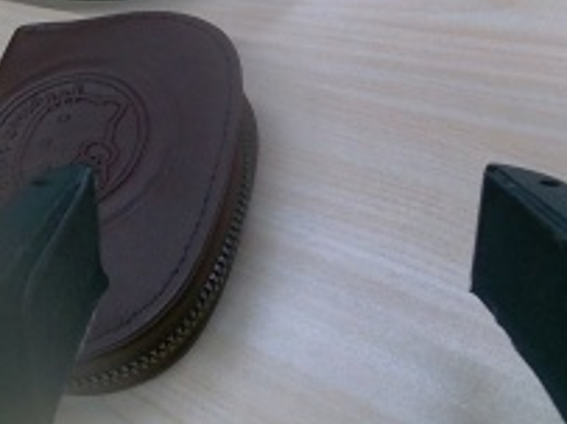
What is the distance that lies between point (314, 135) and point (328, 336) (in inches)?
2.37

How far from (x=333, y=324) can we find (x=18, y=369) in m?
0.093

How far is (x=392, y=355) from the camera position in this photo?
0.470 ft

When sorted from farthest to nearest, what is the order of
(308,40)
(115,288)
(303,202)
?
(308,40) > (303,202) > (115,288)

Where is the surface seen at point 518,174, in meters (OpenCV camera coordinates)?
(0.035, -0.006, 0.095)

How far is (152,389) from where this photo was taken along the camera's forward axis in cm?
14.9

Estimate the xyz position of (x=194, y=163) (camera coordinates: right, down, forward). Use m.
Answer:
(-0.022, -0.012, 0.149)

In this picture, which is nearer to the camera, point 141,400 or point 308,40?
point 141,400

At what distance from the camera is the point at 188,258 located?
0.137 m

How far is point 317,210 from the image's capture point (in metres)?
0.166

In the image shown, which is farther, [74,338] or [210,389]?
[210,389]

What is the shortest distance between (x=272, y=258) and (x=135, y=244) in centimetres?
3.8

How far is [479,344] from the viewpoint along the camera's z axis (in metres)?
0.141

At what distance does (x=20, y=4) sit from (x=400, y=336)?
203 millimetres

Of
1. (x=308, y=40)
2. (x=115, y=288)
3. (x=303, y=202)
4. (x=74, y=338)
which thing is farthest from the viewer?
(x=308, y=40)

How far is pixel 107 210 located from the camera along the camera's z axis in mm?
146

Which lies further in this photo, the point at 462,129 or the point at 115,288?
the point at 462,129

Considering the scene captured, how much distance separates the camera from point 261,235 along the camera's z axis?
0.541ft

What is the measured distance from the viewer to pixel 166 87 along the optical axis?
162 millimetres

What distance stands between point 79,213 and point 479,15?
0.151 meters

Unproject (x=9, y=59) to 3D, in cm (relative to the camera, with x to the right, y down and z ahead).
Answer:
(-8.6, -4.8, 18.0)

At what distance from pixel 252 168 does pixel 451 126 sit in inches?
2.21

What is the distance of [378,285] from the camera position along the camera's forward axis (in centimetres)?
15.2
